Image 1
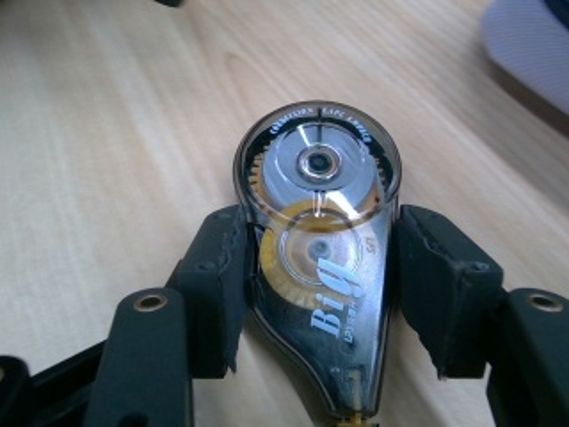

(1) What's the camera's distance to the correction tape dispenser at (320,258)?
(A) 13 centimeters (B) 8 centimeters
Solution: B
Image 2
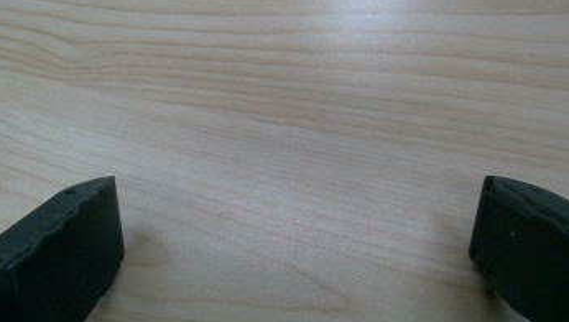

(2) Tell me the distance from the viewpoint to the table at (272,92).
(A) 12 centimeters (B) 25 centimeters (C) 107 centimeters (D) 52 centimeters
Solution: A
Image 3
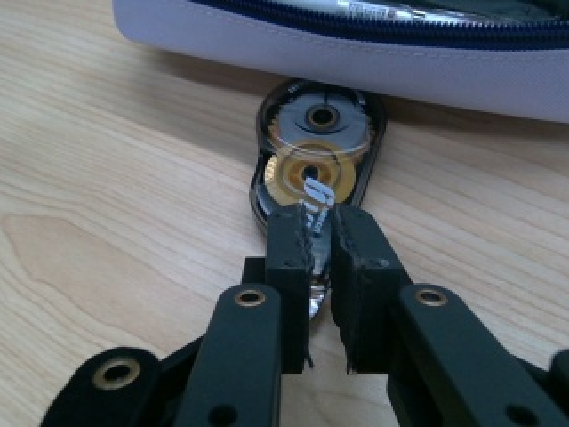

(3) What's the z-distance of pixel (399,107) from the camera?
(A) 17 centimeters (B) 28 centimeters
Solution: A
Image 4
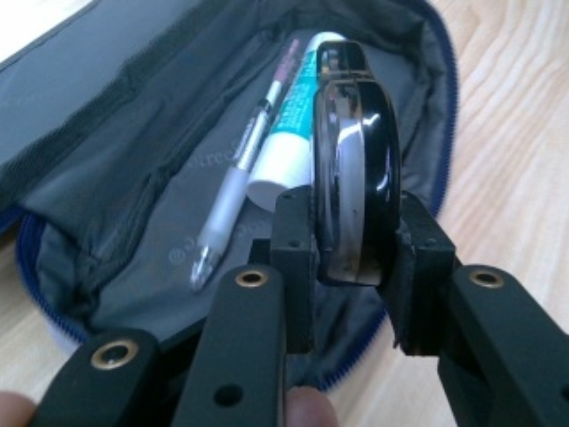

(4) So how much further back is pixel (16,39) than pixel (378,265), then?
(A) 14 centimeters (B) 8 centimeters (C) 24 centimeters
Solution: A
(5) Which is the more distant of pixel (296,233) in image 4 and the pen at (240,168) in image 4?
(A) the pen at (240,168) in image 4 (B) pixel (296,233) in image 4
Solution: A
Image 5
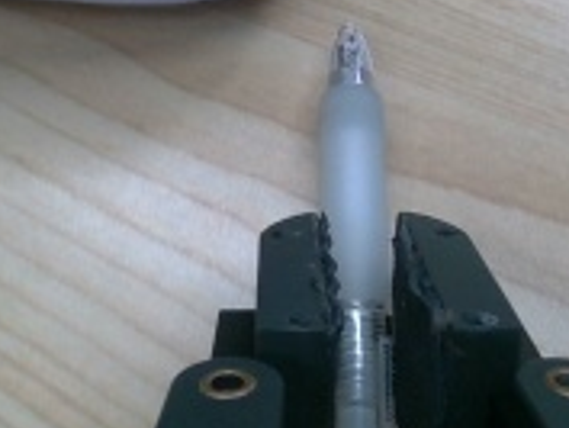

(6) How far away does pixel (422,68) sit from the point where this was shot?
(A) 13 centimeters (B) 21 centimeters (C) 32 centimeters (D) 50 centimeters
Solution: A
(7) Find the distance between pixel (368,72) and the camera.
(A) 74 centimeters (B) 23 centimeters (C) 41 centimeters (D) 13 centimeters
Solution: D
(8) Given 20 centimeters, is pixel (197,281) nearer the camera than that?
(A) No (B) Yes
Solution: B
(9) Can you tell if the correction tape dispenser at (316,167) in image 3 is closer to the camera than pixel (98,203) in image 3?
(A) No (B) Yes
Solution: B
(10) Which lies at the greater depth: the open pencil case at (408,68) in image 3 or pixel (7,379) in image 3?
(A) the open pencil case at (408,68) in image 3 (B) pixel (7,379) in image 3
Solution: A
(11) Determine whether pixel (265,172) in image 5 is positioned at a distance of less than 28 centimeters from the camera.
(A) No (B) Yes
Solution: B
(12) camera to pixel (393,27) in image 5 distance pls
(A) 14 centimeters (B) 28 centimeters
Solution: A
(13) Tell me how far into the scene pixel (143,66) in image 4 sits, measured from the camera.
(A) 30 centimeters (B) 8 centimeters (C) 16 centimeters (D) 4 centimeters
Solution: C
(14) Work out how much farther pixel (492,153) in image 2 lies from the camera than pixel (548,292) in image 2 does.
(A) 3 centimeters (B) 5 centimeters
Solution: B
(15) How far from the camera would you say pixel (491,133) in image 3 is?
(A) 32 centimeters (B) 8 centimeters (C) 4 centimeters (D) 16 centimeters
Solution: D
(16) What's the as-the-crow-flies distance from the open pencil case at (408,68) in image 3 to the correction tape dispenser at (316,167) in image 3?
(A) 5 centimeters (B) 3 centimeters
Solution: A
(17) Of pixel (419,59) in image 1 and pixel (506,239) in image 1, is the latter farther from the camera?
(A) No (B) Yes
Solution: A
